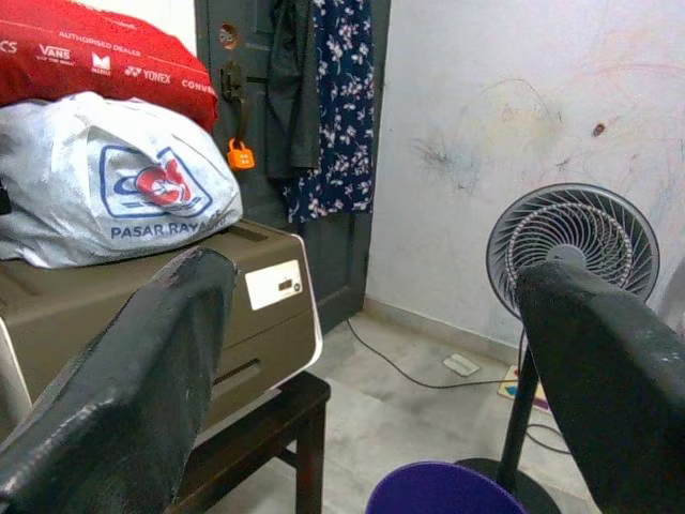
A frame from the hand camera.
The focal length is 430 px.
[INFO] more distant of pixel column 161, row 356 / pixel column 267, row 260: pixel column 267, row 260
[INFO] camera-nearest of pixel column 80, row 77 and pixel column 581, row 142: pixel column 80, row 77
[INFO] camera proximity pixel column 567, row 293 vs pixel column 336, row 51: pixel column 567, row 293
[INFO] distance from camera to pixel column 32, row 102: 58.2 centimeters
